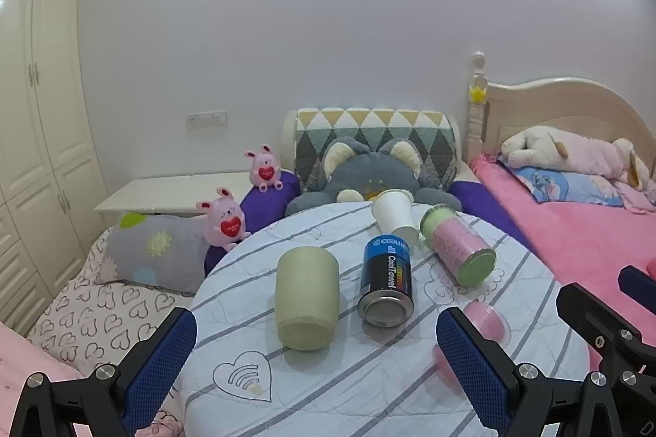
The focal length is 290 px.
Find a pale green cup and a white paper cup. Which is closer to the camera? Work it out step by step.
Pale green cup: at (306, 299), depth ≈ 29.0 cm
White paper cup: at (392, 206), depth ≈ 45.7 cm
Depths: 29.0 < 45.7
Closer: pale green cup
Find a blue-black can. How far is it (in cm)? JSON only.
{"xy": [385, 304], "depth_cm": 30.0}
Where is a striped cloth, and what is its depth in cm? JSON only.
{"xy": [353, 434], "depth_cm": 21.2}
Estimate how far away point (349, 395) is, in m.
0.249
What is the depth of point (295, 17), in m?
1.016
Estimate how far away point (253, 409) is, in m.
0.237
